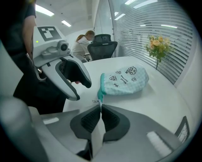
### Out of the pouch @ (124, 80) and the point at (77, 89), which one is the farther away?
The point at (77, 89)

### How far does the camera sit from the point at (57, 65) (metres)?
~0.08 m

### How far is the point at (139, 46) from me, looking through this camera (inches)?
~14 in

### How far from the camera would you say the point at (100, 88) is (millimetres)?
~162 mm

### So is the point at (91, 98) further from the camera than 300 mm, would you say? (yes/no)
No

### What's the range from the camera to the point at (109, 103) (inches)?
~6 in

